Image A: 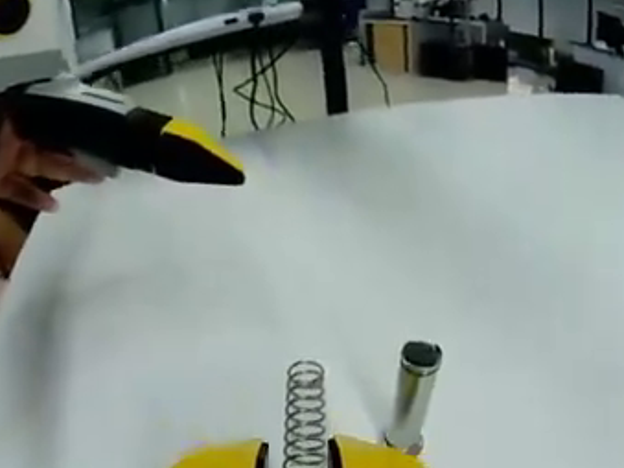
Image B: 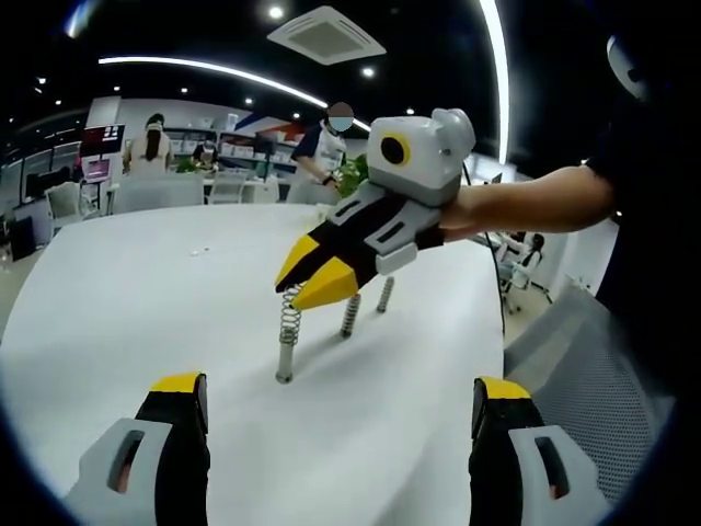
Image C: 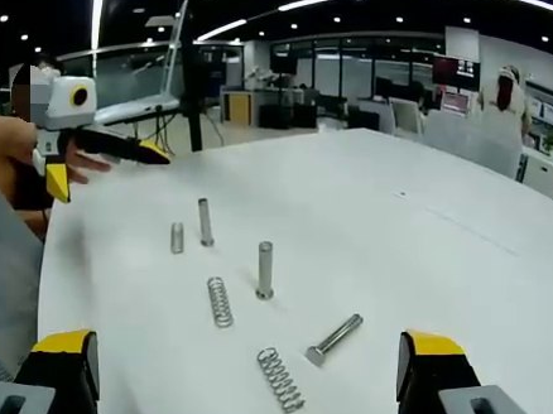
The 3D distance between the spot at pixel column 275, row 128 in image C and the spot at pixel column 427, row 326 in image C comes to 205.8 inches.
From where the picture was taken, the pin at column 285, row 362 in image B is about 7.5 inches away.
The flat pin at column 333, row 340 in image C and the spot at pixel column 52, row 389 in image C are 7.8 inches apart.
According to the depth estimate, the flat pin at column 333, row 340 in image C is 7.7 inches from the camera.
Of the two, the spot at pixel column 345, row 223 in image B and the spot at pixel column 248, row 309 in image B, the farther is the spot at pixel column 248, row 309 in image B.
